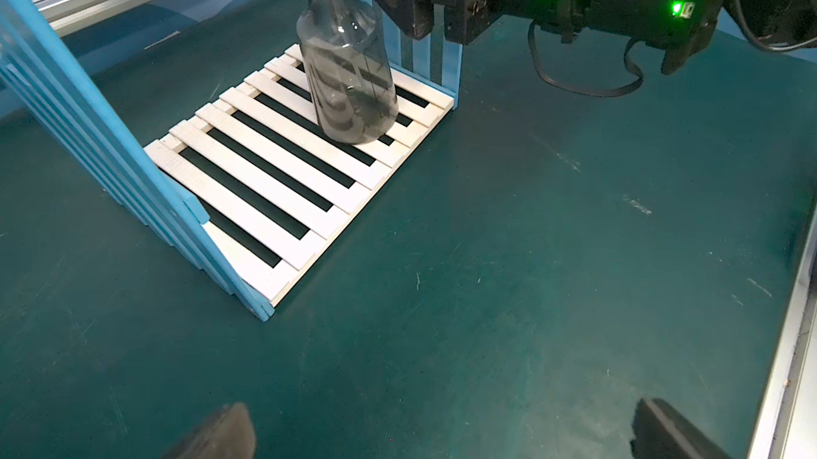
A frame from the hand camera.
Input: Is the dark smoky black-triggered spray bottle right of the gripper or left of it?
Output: left
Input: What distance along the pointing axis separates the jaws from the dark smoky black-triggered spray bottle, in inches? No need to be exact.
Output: 10 in
